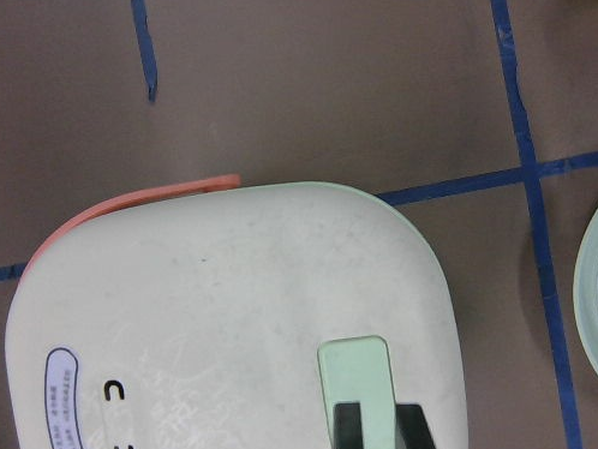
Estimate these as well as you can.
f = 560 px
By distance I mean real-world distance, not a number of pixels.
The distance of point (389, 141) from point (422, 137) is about 2.2 cm.
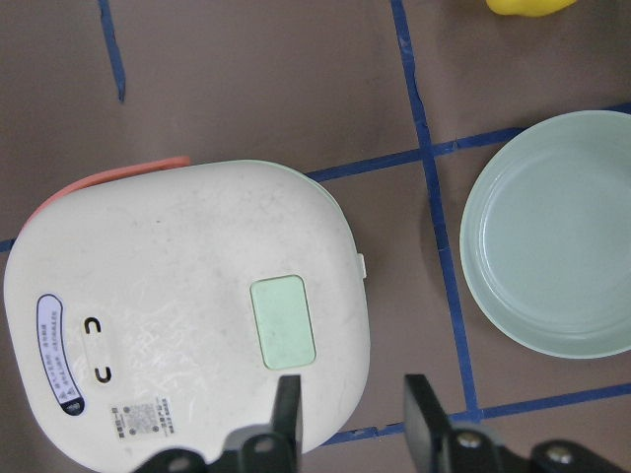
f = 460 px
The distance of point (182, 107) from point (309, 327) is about 25.8 cm.
